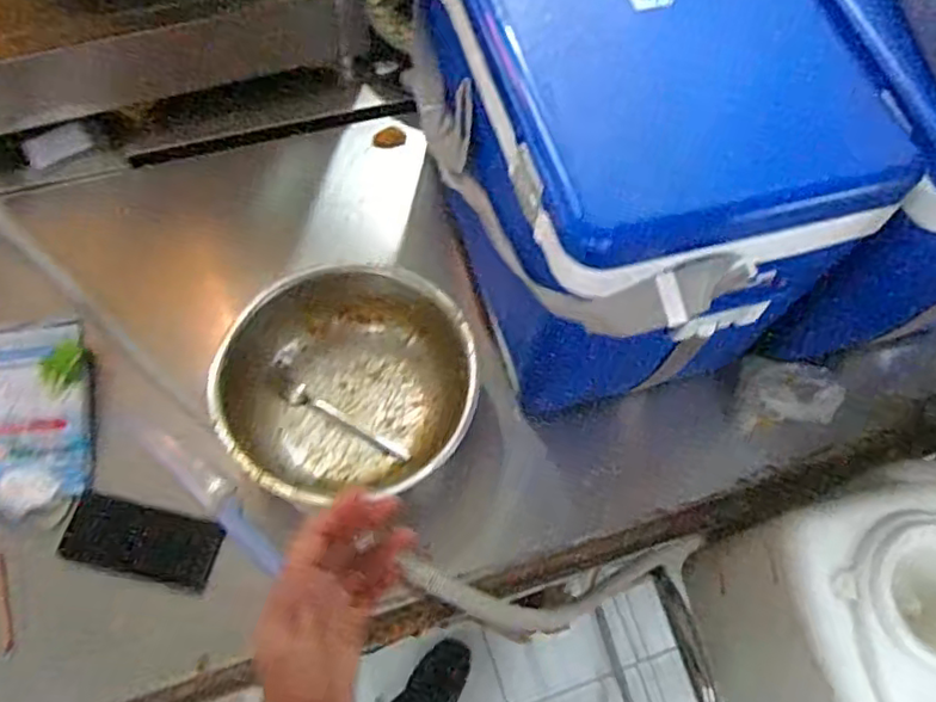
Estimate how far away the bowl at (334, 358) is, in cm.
82.2
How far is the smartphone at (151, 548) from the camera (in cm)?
79.3
